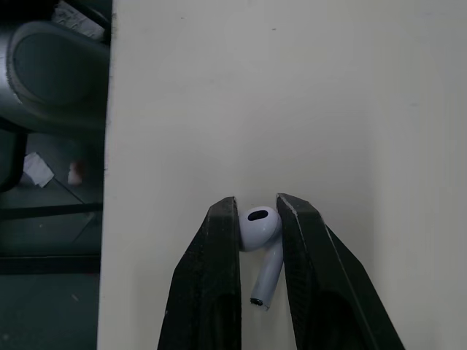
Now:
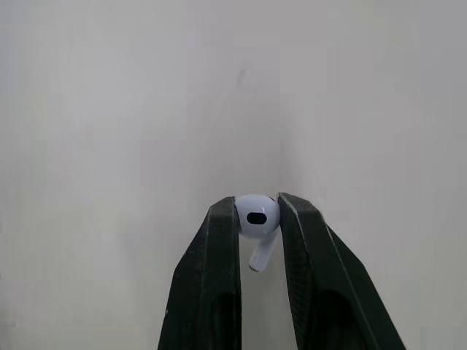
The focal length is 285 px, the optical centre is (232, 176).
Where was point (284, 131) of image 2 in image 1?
out of view
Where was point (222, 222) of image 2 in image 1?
on the gripper
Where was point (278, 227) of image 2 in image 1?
on the gripper
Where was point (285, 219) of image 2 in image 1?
on the gripper
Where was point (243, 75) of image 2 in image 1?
out of view
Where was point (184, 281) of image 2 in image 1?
on the gripper
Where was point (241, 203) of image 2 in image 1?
moved
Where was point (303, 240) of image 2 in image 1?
on the gripper
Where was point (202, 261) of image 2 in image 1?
on the gripper
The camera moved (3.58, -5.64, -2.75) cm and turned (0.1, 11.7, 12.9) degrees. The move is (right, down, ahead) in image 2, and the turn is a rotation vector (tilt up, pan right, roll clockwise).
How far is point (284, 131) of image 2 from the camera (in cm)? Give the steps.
In image 1: out of view, so can't triangulate
Estimated depth ~ 14.9 cm
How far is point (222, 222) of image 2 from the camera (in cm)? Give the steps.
In image 1: it moves with the camera, so can't triangulate
Estimated depth ~ 7.5 cm
